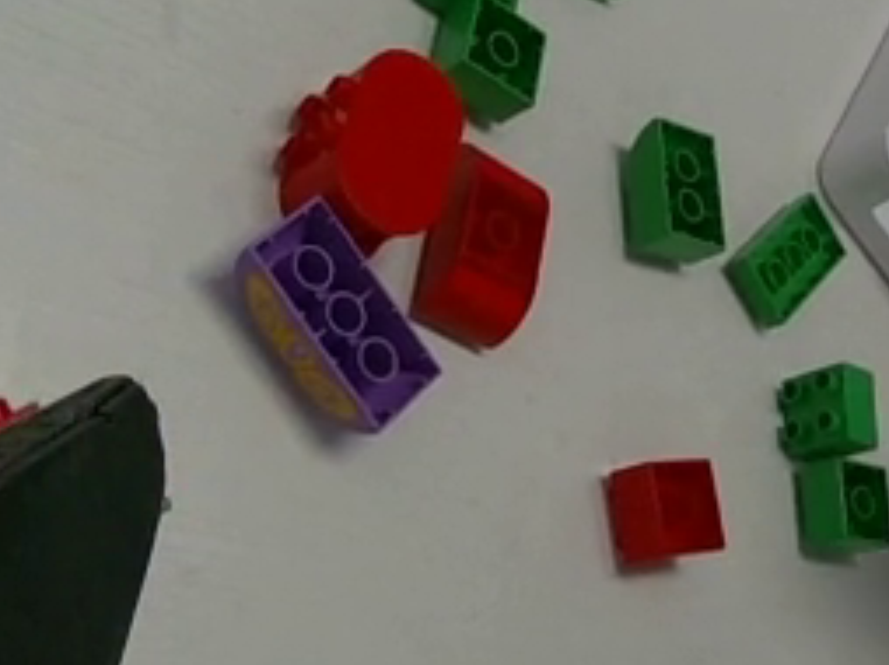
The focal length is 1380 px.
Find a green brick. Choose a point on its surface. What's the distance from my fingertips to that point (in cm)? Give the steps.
Where the fingertips would meet: at (533, 413), depth ≈ 14.9 cm
Green brick: at (673, 218), depth ≈ 50.7 cm
Ahead = object depth - fingertip depth = 50.7 - 14.9 = 35.8 cm
Right of the fingertips ≈ 3.9 cm
Down from the fingertips ≈ -3.1 cm
Distance = sqrt(ahead^2 + right^2 + down^2) = sqrt(35.8^2 + 3.9^2 + (-3.1)^2) = 36.1 cm
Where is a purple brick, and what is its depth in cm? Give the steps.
Location: (309, 295)
Edge pixels: (268, 233), (393, 414)
Size in the image = sqrt((393 - 268)^2 + (414 - 233)^2) = 220 px
True size ≈ 6.3 cm
Depth = focal length * true size / size in the image = 1380 * 6.3 / 220 = 39.5 cm
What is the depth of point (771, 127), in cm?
60.1
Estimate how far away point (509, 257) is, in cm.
44.2
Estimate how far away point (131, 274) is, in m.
0.371
